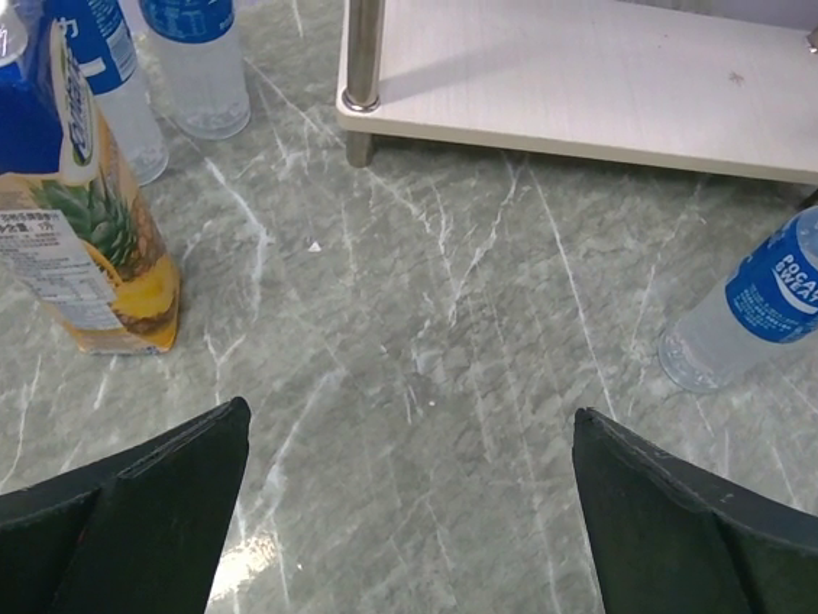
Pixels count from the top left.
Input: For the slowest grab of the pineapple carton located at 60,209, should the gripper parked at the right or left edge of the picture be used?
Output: Right.
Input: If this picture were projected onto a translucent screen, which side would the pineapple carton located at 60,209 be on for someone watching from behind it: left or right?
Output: Right.
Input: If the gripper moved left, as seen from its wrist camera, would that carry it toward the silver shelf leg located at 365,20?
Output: Yes.
